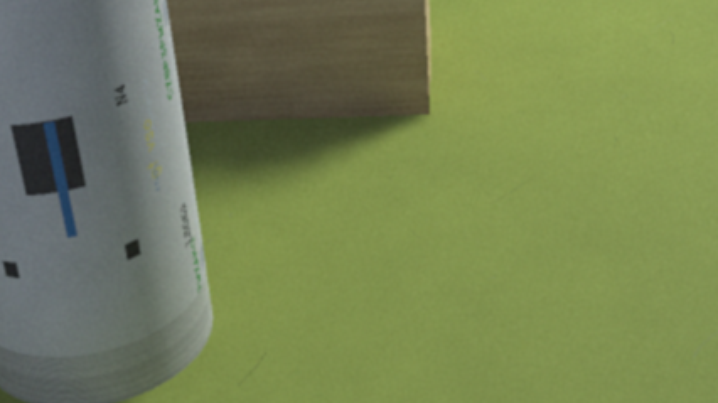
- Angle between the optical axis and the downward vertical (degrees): 59
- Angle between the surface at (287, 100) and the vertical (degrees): 0
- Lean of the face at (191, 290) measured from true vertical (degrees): 1
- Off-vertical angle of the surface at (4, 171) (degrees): 0
